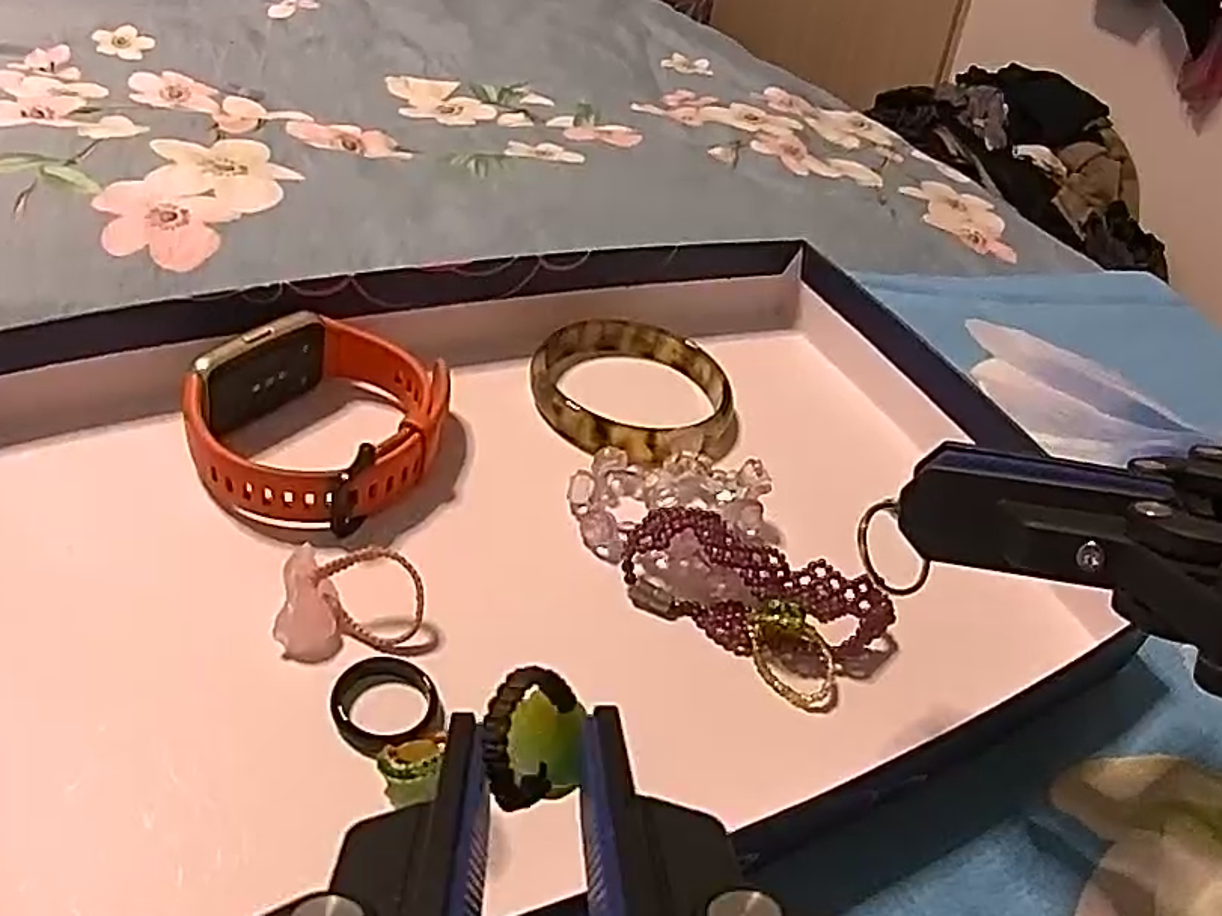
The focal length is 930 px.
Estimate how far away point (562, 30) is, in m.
0.985
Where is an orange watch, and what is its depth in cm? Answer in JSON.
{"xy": [237, 383], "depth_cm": 23.6}
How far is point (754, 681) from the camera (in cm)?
20.8
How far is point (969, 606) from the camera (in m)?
0.236
